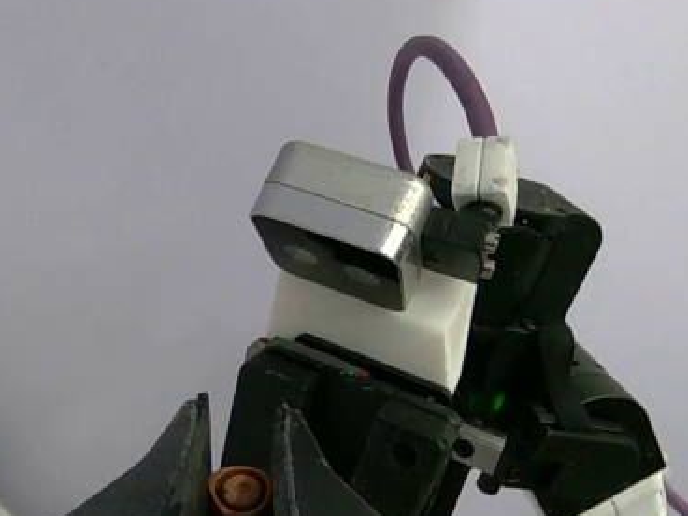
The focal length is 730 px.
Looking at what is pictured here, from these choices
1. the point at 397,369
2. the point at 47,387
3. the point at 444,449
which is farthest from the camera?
the point at 47,387

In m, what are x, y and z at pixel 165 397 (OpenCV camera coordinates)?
(-0.187, 0.146, 0.746)

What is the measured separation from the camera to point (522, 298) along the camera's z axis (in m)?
0.275

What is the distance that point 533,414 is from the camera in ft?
0.948

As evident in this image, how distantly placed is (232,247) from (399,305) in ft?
1.769

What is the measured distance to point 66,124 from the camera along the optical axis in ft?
2.329

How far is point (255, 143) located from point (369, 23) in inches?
5.96

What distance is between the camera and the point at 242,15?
2.300 feet

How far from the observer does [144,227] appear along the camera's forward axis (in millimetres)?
724

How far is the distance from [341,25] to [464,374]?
0.490 metres

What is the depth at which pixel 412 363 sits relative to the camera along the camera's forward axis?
212mm

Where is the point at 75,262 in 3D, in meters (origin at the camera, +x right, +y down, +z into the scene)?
(-0.273, 0.004, 0.727)

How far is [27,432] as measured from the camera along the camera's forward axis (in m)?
0.748

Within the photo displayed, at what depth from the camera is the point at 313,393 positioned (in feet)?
0.678

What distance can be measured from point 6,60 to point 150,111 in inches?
5.84

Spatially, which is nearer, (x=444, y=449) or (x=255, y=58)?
(x=444, y=449)

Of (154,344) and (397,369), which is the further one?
(154,344)

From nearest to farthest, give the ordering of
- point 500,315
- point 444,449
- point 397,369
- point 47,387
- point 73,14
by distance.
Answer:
point 444,449 → point 397,369 → point 500,315 → point 73,14 → point 47,387

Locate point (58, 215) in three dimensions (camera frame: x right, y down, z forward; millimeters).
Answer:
(-287, -43, 721)

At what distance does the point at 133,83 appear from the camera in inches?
27.82

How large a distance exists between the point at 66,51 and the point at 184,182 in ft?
0.545

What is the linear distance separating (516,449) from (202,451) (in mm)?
203

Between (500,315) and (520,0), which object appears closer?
(500,315)
